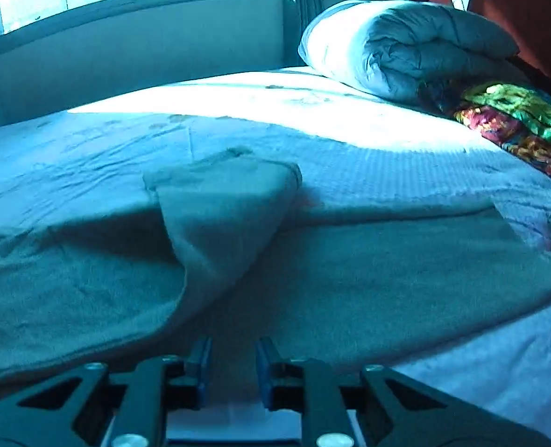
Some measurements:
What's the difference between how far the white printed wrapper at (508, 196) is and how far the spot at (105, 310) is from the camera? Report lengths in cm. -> not visible
Give me the direct distance from the spot at (106, 305) to the spot at (430, 348). Report lengths in cm. -> roughly 21.9 cm
How far is it from the spot at (479, 324) over to the spot at (399, 224)? Report lengths in cm. -> roughly 12.5 cm
